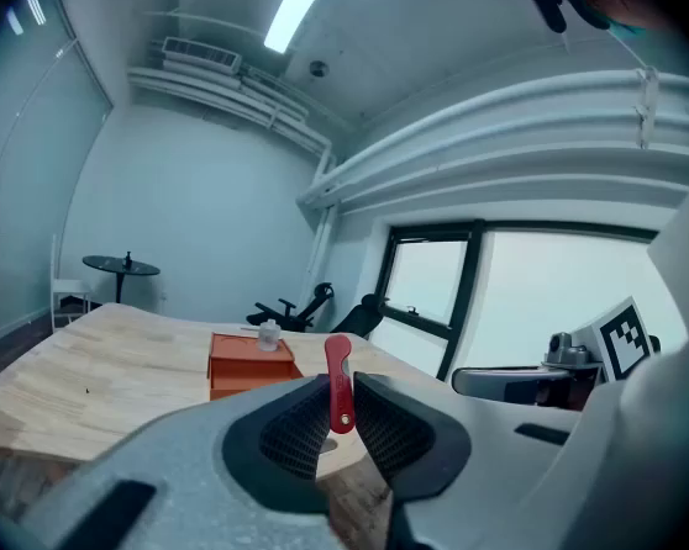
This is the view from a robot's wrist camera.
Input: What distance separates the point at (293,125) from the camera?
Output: Around 183.0 centimetres.
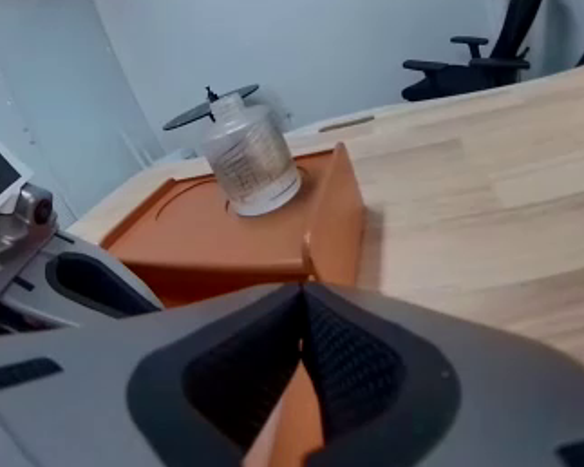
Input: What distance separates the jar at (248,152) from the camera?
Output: Around 19.5 centimetres.
